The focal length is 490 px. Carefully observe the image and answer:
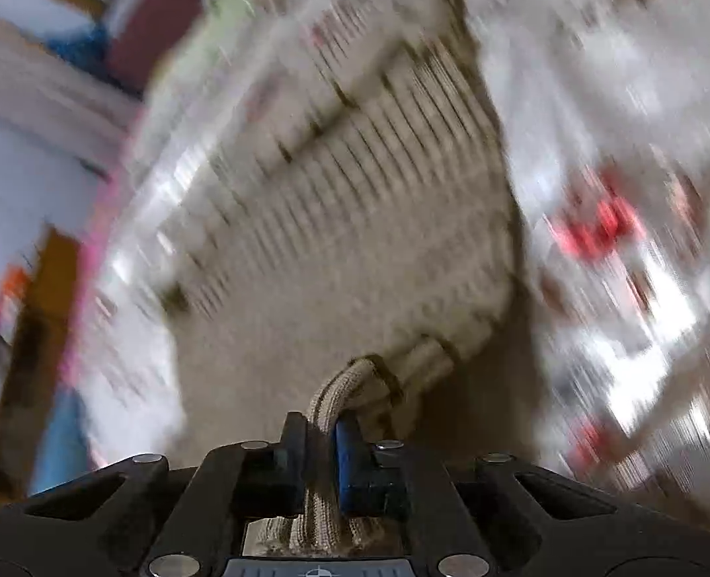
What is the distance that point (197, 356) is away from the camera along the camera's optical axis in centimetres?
43.7

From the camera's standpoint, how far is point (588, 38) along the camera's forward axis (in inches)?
8.65

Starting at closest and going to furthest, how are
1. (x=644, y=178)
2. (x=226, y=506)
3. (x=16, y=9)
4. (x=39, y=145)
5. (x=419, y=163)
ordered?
(x=226, y=506)
(x=644, y=178)
(x=419, y=163)
(x=16, y=9)
(x=39, y=145)

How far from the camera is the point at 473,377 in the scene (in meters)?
0.22

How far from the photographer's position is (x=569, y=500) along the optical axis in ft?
0.24

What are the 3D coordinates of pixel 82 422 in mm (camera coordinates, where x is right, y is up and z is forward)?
(-453, -223, 713)

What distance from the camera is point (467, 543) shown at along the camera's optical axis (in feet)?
0.20

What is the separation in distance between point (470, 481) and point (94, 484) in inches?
2.62

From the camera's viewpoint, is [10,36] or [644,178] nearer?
[644,178]

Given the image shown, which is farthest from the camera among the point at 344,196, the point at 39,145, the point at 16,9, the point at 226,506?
the point at 39,145

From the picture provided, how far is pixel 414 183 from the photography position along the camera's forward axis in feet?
0.94

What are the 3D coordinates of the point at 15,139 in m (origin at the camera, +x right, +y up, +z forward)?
(-1.818, 0.835, 2.120)

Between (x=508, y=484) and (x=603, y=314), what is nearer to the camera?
(x=508, y=484)

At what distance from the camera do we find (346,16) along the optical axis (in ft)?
1.58

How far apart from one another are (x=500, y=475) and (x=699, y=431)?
0.269ft

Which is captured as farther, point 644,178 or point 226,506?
point 644,178

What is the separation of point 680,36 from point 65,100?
261.2 centimetres

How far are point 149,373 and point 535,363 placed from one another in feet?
1.51

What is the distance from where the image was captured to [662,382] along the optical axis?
14.4cm

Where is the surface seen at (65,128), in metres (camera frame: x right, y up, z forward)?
(-1.495, 0.857, 2.163)

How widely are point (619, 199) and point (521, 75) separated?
0.11m

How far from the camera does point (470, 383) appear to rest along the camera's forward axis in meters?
0.22

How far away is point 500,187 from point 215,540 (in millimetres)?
224
